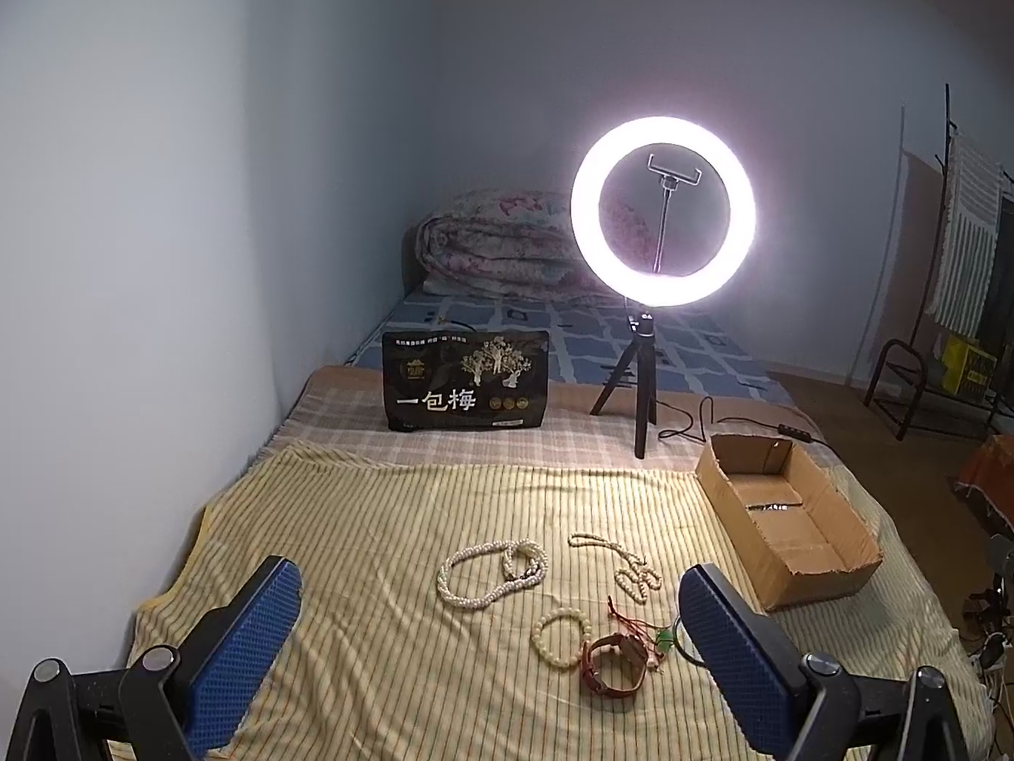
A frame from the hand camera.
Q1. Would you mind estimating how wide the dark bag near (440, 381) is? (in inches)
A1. 5.5 inches

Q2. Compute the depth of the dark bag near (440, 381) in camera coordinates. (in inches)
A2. 25.0 inches

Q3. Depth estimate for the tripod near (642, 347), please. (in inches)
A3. 24.3 inches

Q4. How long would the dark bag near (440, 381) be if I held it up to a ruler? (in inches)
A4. 9.2 inches

